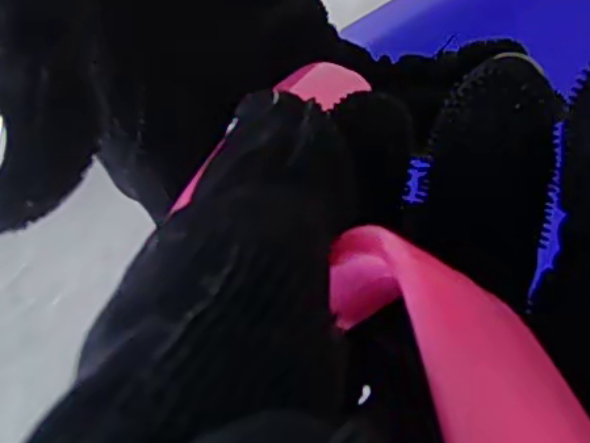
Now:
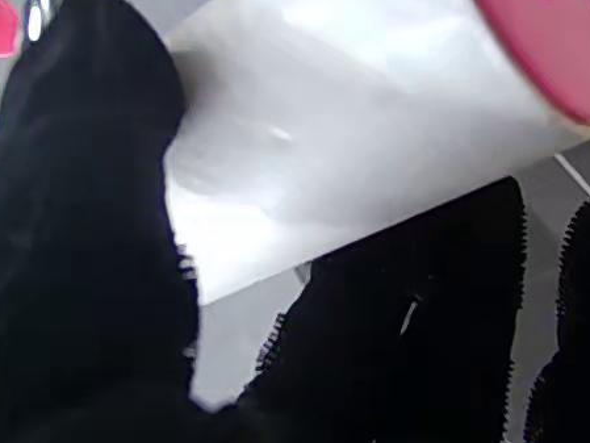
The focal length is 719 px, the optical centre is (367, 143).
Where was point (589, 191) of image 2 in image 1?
out of view
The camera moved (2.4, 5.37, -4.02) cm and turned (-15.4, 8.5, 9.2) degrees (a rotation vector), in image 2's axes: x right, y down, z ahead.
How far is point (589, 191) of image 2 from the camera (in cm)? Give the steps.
Match in image 1: out of view, so can't triangulate
Estimated depth ≈ 52.2 cm
